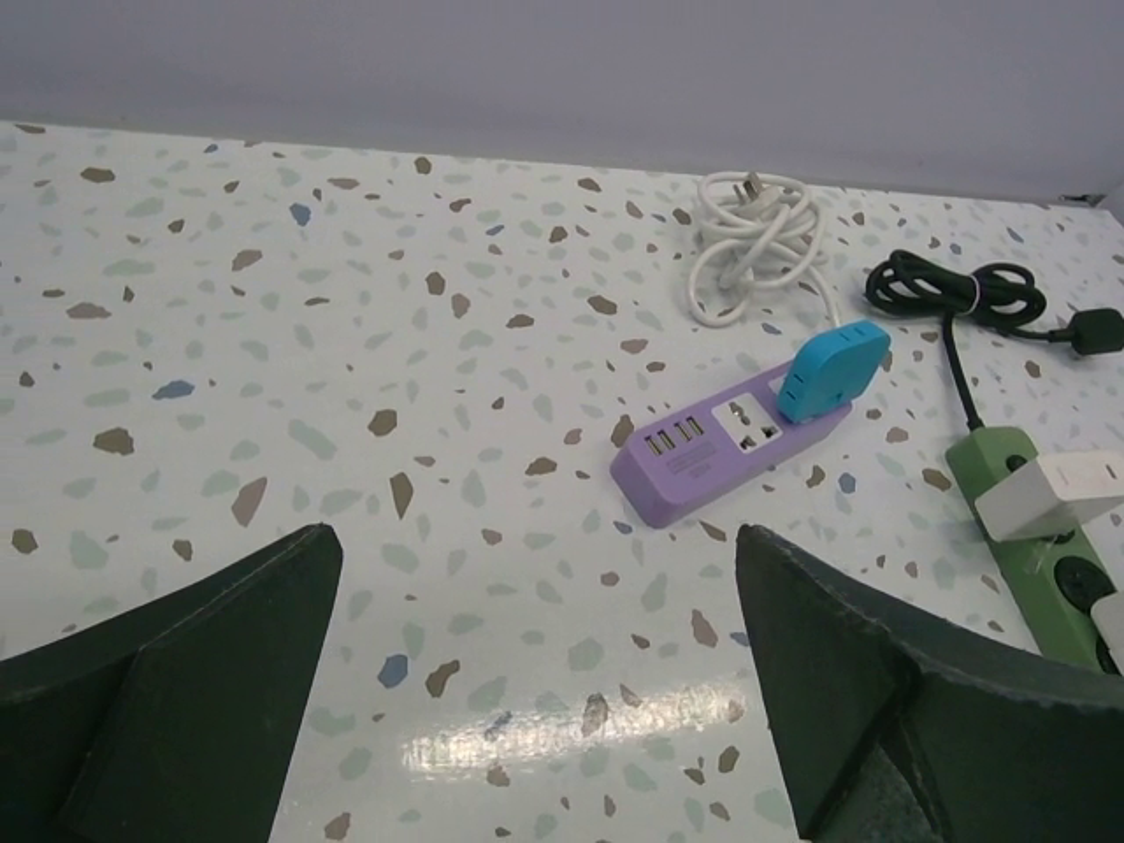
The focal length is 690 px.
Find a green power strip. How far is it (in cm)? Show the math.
Position in the image: (1063, 631)
Opposite edges: (1001, 573), (1083, 532)
Size in pixels = sqrt((1083 - 1001)^2 + (573 - 532)^2) = 92 px
True size ≈ 5.5 cm
Depth = focal length * true size / size in pixels = 690 * 5.5 / 92 = 41.2 cm
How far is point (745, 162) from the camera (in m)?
0.630
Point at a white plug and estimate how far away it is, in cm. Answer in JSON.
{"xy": [1056, 492], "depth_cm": 35.4}
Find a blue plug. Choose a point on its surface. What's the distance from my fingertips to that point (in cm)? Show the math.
Where the fingertips would meet: at (535, 540), depth ≈ 14.8 cm
Blue plug: at (836, 360), depth ≈ 37.3 cm
Forward = object depth - fingertip depth = 37.3 - 14.8 = 22.5 cm
Right of the fingertips ≈ 15.2 cm
Down from the fingertips ≈ -6.1 cm
Distance = sqrt(forward^2 + right^2 + down^2) = sqrt(22.5^2 + 15.2^2 + (-6.1)^2) = 27.8 cm
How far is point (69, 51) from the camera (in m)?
0.442
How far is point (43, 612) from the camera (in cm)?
29.0
